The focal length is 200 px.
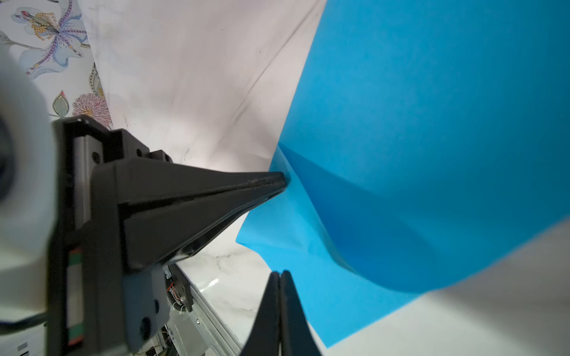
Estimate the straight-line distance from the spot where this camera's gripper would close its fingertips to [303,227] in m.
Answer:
0.038

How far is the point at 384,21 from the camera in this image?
2.78 inches

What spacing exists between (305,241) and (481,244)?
8.1 centimetres

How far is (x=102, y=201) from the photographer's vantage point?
0.273ft

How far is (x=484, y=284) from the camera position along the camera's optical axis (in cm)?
7.1

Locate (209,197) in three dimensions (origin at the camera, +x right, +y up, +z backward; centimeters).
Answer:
(-3.3, -1.3, -9.7)

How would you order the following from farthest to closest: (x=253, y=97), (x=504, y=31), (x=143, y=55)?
(x=143, y=55) → (x=253, y=97) → (x=504, y=31)

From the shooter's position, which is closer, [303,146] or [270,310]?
[270,310]

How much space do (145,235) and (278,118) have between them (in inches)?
3.34

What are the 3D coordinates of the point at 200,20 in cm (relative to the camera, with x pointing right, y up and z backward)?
(-5.7, 10.2, -14.7)

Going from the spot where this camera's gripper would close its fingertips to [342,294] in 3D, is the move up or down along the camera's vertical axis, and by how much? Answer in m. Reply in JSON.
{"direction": "down", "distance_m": 0.019}

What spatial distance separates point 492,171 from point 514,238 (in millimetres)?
21

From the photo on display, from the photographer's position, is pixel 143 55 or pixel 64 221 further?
pixel 143 55

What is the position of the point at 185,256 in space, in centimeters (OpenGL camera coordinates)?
(-5.6, -4.9, -11.9)

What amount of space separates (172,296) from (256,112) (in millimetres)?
507

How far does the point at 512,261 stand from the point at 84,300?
149mm

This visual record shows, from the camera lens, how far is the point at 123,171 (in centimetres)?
8.6

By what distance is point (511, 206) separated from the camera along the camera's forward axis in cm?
6.0

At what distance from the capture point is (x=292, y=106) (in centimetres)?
10.8

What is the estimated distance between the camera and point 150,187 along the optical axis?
0.087 meters

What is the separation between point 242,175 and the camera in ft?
0.348

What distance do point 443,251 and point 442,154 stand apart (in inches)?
1.38

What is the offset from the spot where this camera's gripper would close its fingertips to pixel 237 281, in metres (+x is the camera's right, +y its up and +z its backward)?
(-0.043, -0.065, -0.123)

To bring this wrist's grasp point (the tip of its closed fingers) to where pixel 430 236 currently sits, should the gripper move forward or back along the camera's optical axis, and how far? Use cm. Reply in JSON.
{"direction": "back", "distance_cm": 1.8}

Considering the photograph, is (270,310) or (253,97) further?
(253,97)

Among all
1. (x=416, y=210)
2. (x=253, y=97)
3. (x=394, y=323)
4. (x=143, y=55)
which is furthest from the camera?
(x=143, y=55)

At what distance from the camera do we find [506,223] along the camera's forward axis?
62mm
